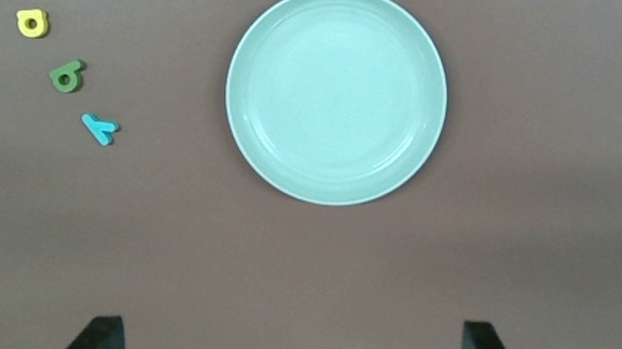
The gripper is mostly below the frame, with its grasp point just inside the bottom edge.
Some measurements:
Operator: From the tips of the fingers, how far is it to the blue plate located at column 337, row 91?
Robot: 38 cm
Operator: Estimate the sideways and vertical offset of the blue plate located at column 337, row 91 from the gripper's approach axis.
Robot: 2 cm right, then 5 cm up
